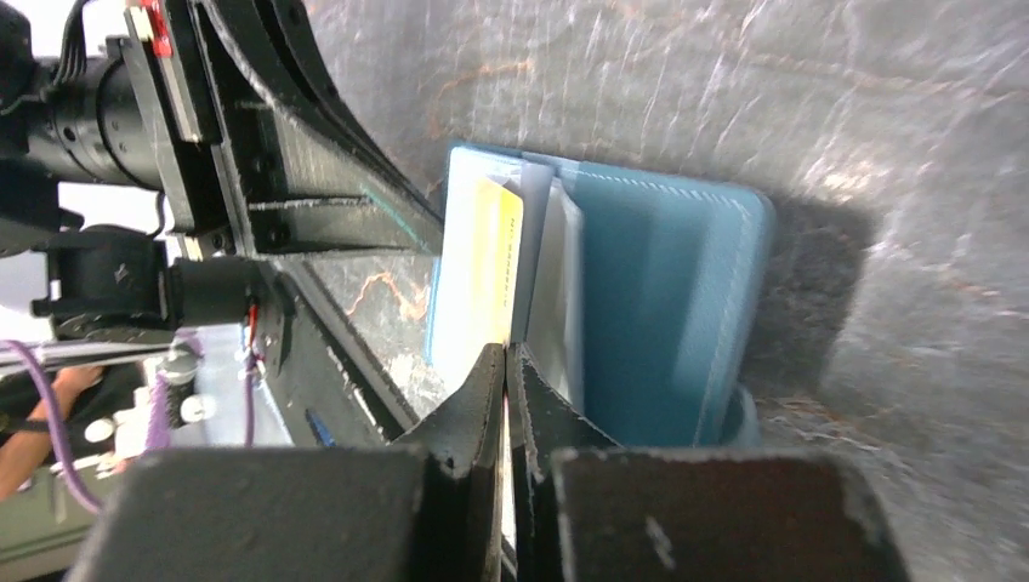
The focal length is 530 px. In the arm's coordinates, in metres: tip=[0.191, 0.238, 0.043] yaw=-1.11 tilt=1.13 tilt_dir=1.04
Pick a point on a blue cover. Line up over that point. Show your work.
Blue cover: pixel (676, 243)
Going straight down, the gripper lands at: (589, 343)
Gap right in the picture: about 0.044 m
Gap up in the picture: about 0.030 m
Picture right, in the arm's axes = (cos(yaw), sin(yaw)) = (cos(-1.11), sin(-1.11)) = (0.445, -0.896)
Picture up, in the arm's axes = (-sin(yaw), cos(yaw)) = (0.896, 0.445)
Move = gap right * picture right + gap up * picture up = 0.044 * (0.445, -0.896) + 0.030 * (0.896, 0.445) = (0.046, -0.026) m
New position = tip + move = (0.191, 0.238) + (0.046, -0.026) = (0.237, 0.212) m
Length of the move = sqrt(0.046^2 + (-0.026)^2) = 0.053 m
Already lined up (within 0.02 m)? 0.053 >= 0.02, so no
